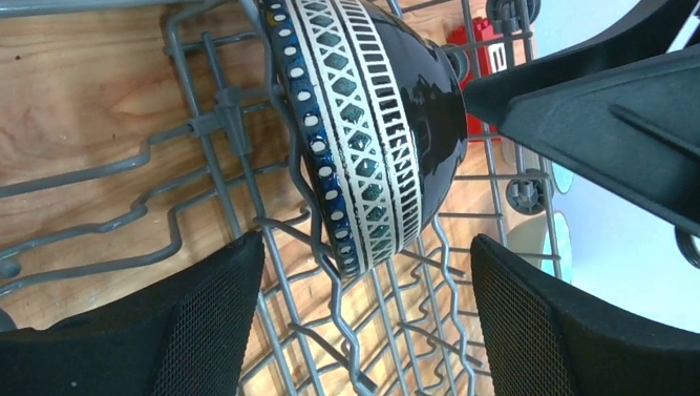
<question>Guess how far the spot at pixel (454, 331) is from the lens.</question>
<answer>39.3 centimetres</answer>
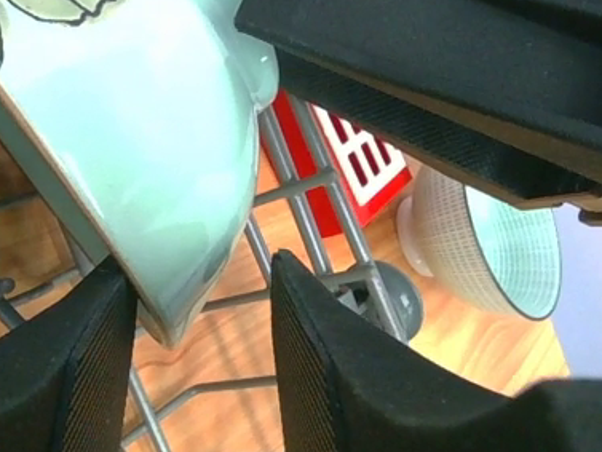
<question>Guess how far the spot at pixel (134, 433) is from the lens.</question>
<answer>23.1 centimetres</answer>
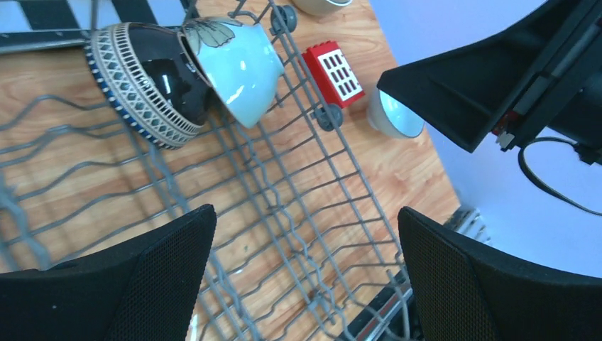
<question>Guess how far the spot at pixel (66, 47) is from the lens.</question>
<answer>28.2 centimetres</answer>
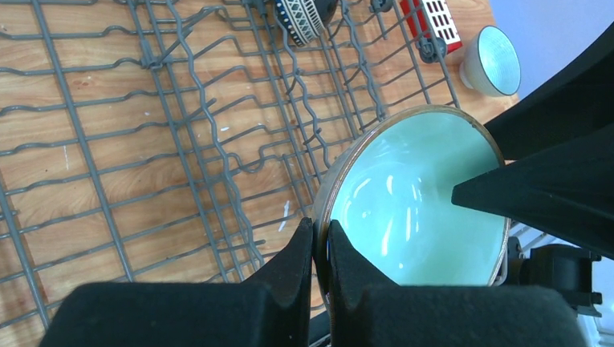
<question>Guess how far the spot at pixel (440, 114) is from the lens.</question>
<answer>15.5 centimetres</answer>
